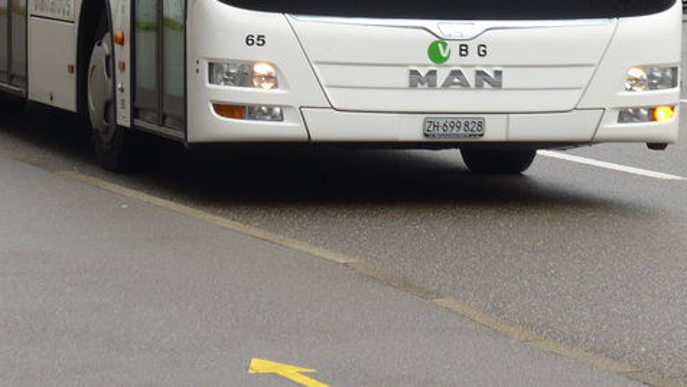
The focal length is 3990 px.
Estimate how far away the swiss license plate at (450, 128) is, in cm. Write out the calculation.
Edges: (422, 128), (485, 128)
Real span ≈ 30.6 cm
Span in the image = 485 - 422 = 63 px
Depth = focal length * real span / span in the image = 3990 * 30.6 / 63 = 1938.0 cm
